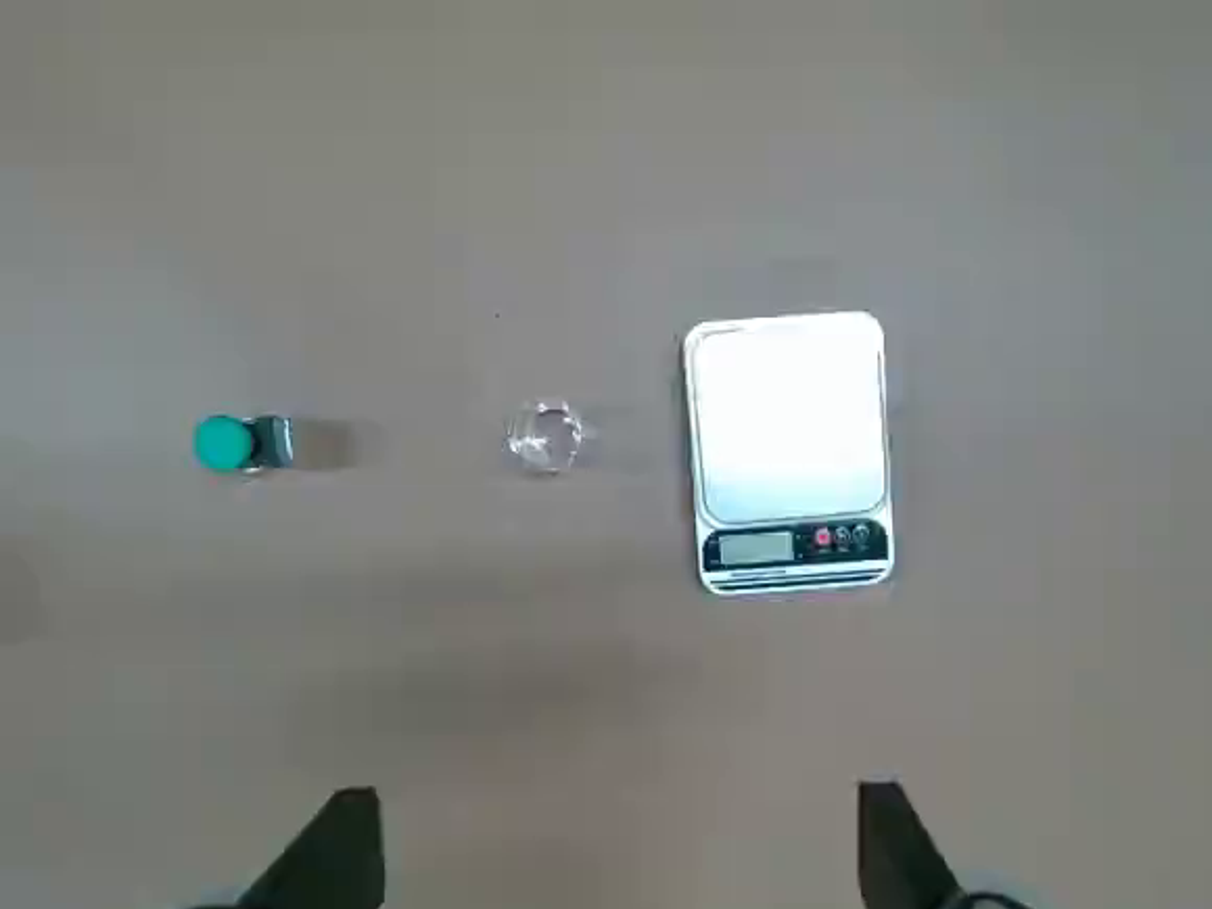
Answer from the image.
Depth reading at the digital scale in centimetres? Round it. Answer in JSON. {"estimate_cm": 59}
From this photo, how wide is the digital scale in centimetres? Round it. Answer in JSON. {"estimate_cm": 15}
